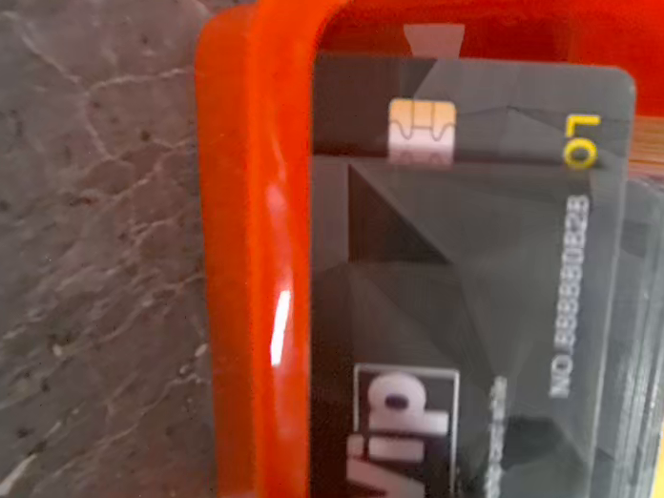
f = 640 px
(1) What is the depth separation between the spot at pixel (544, 98) and the spot at pixel (182, 245), the farther of the two?
1. 2.1 centimetres
2. 3.9 centimetres
Solution: 1.
(2) How far away does the spot at pixel (160, 462) sit from the point where this was shot?
1. 5.3 centimetres
2. 10.4 centimetres
3. 2.7 centimetres
Solution: 2.
(3) Could you estimate how far the spot at pixel (507, 176) is from the camera?
1. 7.6 centimetres
2. 4.5 centimetres
Solution: 1.
(4) Estimate the distance between the camera and the spot at pixel (464, 481).
1. 8.9 centimetres
2. 18.9 centimetres
Solution: 1.
(5) Compute the depth of the spot at pixel (85, 126) in camera coordinates.
1. 8.3 centimetres
2. 14.7 centimetres
3. 4.7 centimetres
4. 2.6 centimetres
Solution: 1.
(6) What's the distance to the spot at pixel (59, 188) from the camera position?
1. 8.4 centimetres
2. 24.2 centimetres
3. 14.2 centimetres
Solution: 1.
(7) What's the as-the-crow-flies distance from the spot at pixel (85, 126) to the spot at pixel (507, 176)?
1. 3.2 centimetres
2. 5.2 centimetres
Solution: 2.
